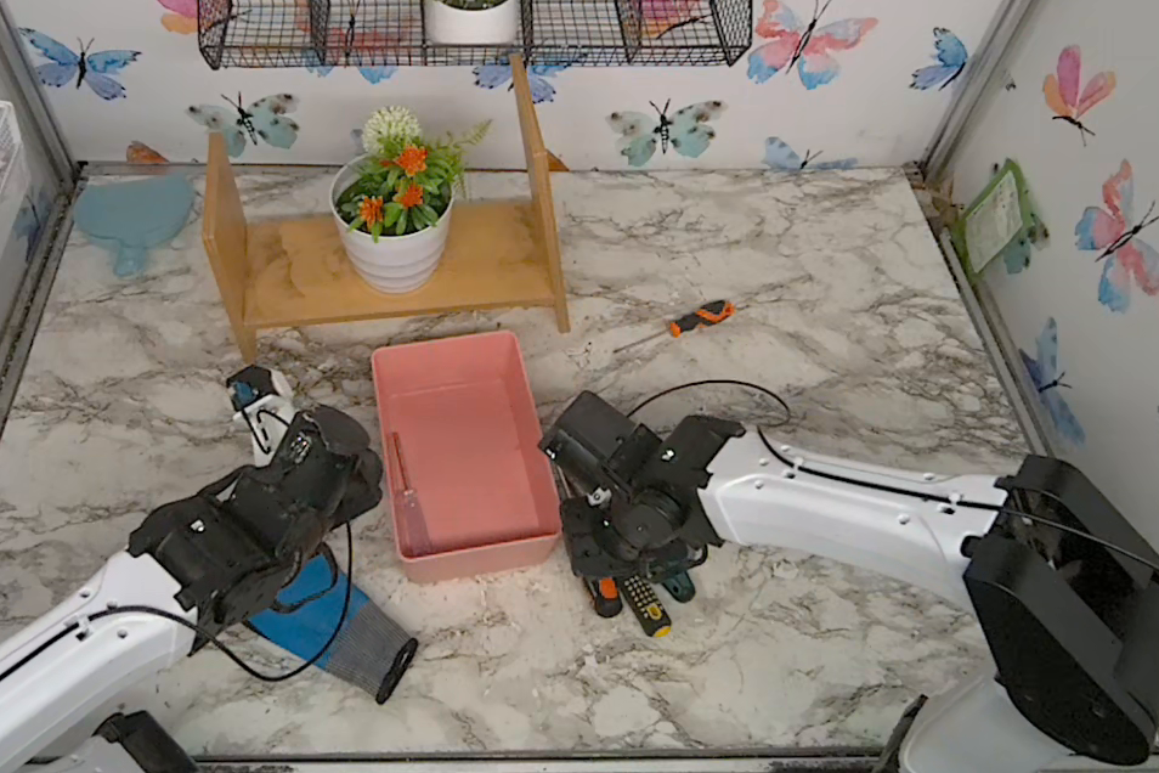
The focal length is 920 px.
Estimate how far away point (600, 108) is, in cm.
119.1
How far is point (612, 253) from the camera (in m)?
1.15
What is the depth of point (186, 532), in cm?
57.6
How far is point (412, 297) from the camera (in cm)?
100.4
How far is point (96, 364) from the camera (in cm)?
104.7
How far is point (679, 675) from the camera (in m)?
0.83
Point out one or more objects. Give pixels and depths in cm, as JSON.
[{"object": "white pot orange flowers", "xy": [394, 199], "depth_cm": 90.0}, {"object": "wooden desktop shelf", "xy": [281, 269], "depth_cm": 103.5}]
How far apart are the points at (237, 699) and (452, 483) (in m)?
0.28
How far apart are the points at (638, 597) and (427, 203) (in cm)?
42.3
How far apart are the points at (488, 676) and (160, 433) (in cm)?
42.5
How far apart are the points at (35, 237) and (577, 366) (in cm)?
73.9
